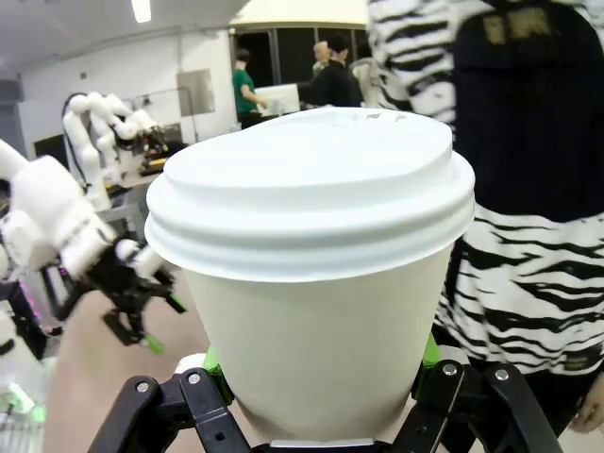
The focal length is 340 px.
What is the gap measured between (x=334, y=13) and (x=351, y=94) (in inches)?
170.94

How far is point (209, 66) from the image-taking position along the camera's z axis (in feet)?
18.937

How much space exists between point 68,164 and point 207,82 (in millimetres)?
4152

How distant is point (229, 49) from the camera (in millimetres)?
5805

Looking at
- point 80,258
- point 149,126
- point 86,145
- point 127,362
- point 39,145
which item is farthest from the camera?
point 39,145

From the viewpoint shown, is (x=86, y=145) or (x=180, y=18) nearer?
(x=86, y=145)

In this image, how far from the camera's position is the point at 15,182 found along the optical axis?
0.359 metres

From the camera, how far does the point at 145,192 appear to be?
2.098 meters

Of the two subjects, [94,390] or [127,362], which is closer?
[94,390]

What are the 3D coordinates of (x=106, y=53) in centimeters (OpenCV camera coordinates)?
(-348.0, -320.2, 478.5)

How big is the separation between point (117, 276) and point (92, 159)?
5.665 feet

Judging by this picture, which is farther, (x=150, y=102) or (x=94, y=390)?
(x=150, y=102)

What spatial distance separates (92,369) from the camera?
54.9cm

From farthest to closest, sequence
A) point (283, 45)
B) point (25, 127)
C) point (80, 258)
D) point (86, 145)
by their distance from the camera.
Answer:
1. point (283, 45)
2. point (25, 127)
3. point (86, 145)
4. point (80, 258)

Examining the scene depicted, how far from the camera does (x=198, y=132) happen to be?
6065 mm

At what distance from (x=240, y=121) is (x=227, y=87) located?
2253mm

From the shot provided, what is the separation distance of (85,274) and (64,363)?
12.90 inches

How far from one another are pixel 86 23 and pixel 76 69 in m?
1.505

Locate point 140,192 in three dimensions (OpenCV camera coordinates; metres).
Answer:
(-1.061, -0.268, 2.069)

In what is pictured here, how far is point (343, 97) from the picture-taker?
9.255 ft

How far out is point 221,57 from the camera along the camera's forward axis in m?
5.804

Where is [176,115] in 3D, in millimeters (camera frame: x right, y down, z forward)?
(-2305, -2173, 5778)

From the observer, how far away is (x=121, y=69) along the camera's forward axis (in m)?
5.028
